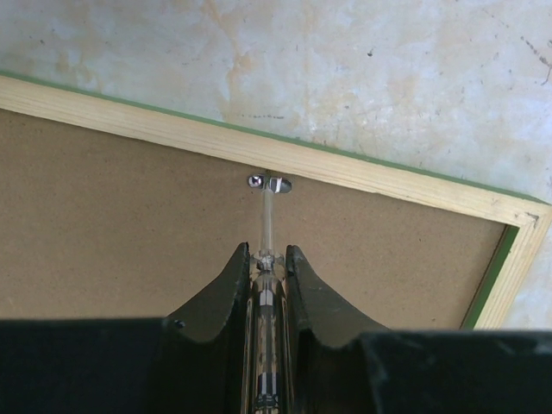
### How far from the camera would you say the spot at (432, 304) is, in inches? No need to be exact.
Roughly 9 inches from the viewpoint.

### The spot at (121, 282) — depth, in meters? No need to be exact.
I'd say 0.21 meters.

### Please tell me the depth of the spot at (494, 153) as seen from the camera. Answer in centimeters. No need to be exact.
Roughly 20 centimeters.

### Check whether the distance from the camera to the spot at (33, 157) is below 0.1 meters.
Nope

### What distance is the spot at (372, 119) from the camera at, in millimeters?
197 millimeters or so.

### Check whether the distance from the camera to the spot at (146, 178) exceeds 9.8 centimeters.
Yep

